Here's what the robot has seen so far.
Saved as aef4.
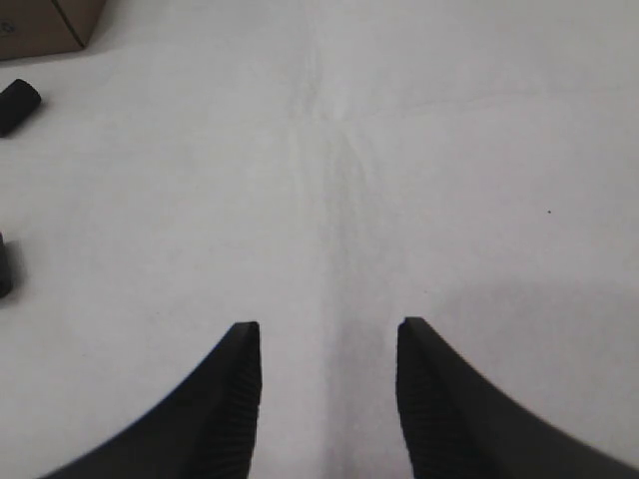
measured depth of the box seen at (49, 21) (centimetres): 31.3
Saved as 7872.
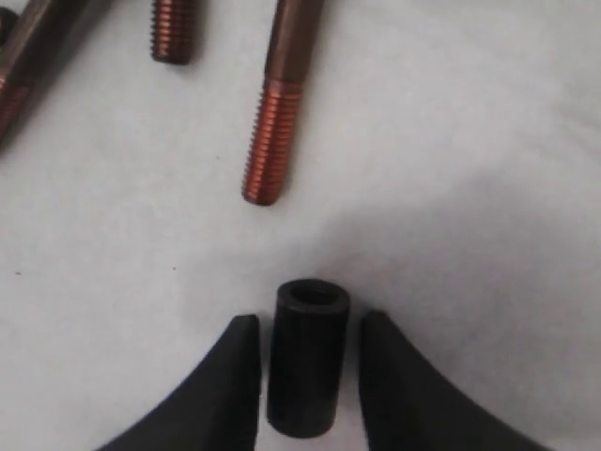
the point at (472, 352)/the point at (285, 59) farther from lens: point at (472, 352)
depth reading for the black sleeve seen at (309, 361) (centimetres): 10.3
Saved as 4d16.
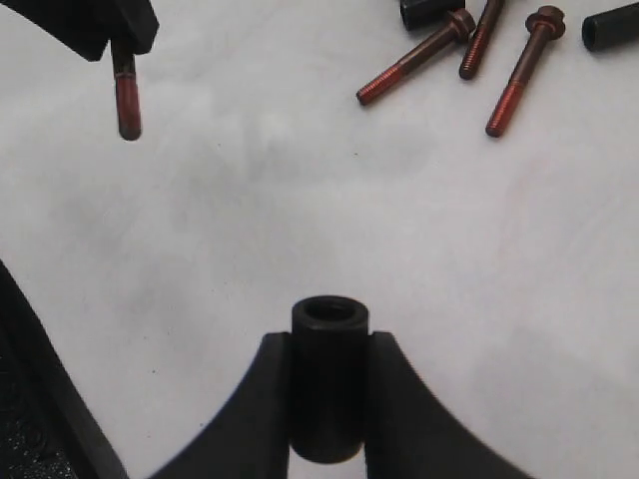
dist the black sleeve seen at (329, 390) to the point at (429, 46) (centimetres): 22.0
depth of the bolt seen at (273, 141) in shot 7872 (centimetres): 10.3
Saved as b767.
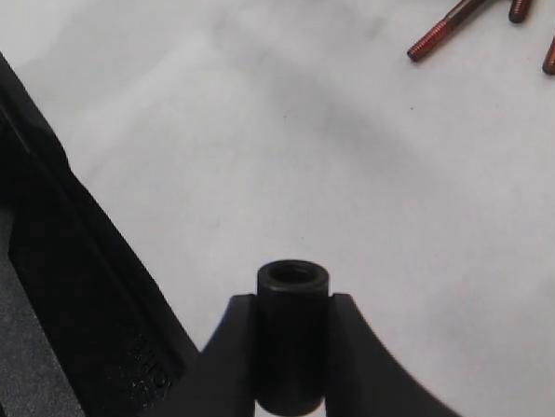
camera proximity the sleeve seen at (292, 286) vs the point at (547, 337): sleeve seen at (292, 286)
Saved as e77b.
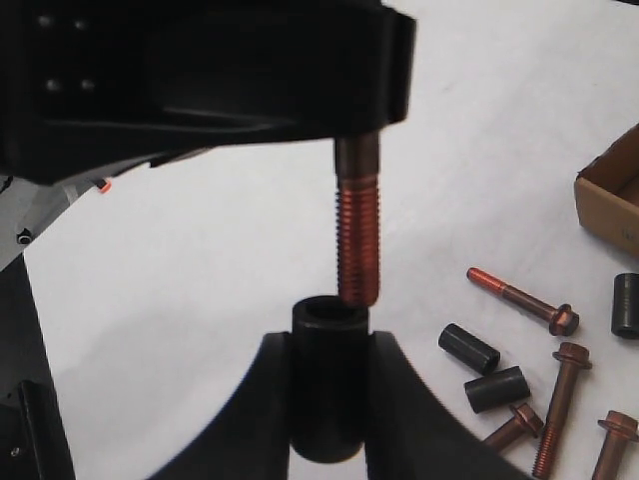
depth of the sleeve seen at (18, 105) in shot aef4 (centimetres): 29.3
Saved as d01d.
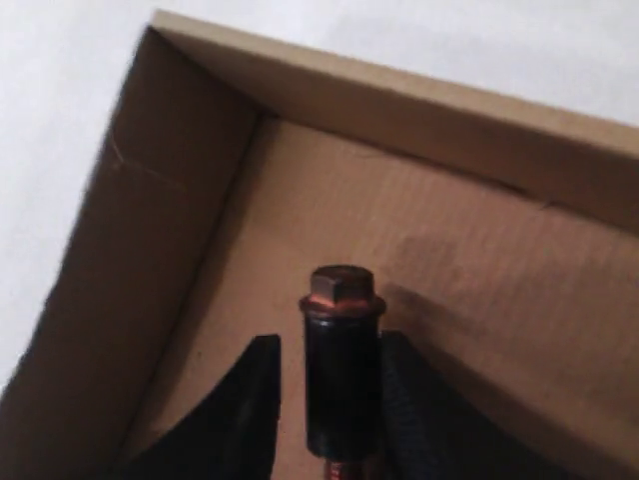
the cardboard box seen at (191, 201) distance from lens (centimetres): 16.3
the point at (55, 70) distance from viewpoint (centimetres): 27.9
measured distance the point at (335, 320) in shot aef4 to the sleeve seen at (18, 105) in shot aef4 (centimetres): 23.5
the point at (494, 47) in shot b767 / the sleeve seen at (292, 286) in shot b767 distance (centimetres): 22.1
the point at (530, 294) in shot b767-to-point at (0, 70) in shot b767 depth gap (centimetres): 23.6
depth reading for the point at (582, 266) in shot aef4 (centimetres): 20.6
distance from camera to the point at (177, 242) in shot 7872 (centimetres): 12.0
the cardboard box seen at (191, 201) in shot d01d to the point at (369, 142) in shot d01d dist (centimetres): 6.3
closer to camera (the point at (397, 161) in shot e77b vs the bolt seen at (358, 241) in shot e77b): bolt seen at (358, 241) in shot e77b
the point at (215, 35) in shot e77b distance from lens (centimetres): 7.3
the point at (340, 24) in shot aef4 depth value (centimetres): 33.3
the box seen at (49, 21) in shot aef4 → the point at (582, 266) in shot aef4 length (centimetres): 33.5
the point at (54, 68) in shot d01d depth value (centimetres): 28.0
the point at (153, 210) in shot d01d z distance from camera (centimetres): 15.2
